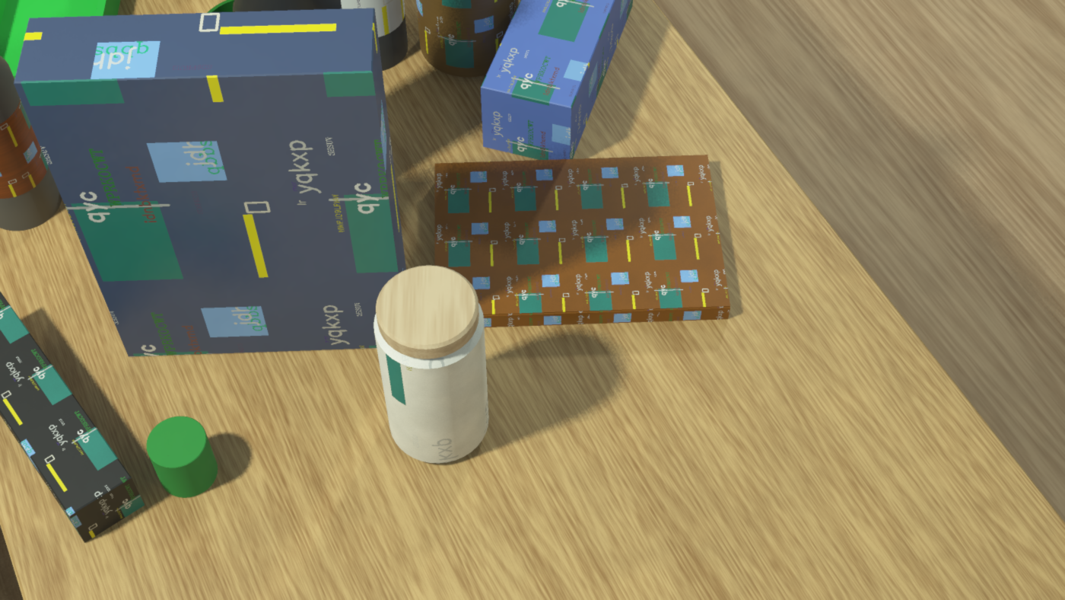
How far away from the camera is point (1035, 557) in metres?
0.96

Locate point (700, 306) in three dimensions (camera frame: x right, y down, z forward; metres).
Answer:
(0.125, 0.005, 1.064)

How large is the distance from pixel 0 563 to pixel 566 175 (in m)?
0.92

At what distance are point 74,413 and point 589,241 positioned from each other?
1.304 ft

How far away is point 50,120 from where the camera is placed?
33.44 inches

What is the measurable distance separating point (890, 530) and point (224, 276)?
0.49m

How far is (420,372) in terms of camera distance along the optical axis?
35.57 inches

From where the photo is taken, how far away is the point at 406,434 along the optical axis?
0.98 metres

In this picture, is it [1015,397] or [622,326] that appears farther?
[1015,397]

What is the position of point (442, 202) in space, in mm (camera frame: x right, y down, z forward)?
(-71, -76, 1123)

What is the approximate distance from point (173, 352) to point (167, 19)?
11.53 inches

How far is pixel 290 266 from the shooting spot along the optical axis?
0.98 metres

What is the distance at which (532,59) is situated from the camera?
1.14 m

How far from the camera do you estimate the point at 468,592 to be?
94.8 cm

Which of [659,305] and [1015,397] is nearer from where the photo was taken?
[659,305]

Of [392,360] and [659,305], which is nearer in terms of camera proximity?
[392,360]

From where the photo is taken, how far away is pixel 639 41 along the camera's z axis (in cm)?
124.9
